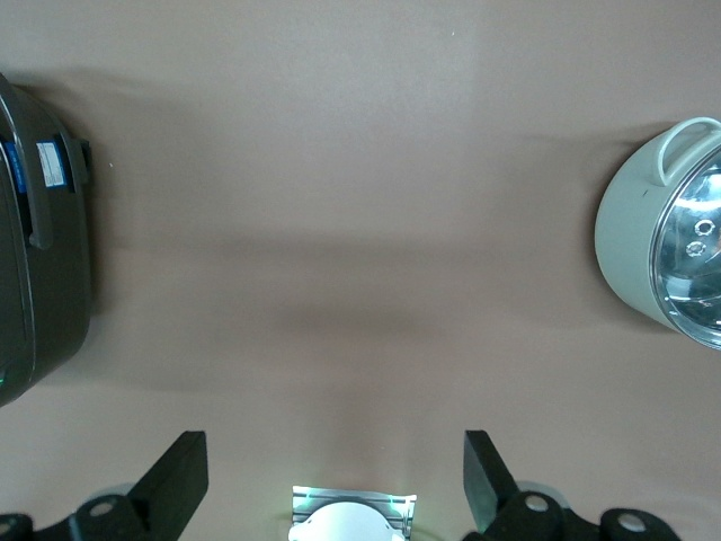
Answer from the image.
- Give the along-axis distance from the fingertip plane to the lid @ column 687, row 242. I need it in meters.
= 0.279
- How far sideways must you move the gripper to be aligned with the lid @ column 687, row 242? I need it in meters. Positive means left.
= -0.336
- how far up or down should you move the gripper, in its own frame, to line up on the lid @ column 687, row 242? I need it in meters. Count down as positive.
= -0.071
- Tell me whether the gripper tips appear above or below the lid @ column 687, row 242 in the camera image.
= below
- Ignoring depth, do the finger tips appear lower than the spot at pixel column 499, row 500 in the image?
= no
